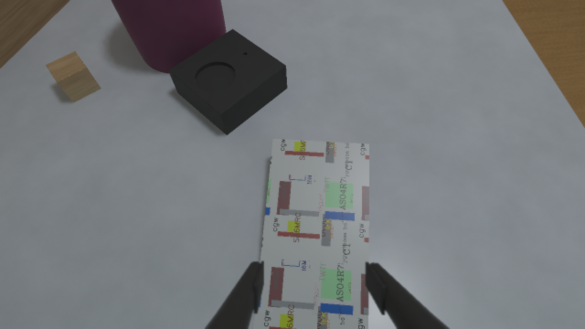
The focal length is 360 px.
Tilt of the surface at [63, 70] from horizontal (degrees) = 0
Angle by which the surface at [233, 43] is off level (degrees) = 0
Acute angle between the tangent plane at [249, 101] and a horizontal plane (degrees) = 90
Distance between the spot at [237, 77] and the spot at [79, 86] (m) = 0.171
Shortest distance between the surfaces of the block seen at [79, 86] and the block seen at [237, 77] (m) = 0.086
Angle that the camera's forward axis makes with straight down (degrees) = 31
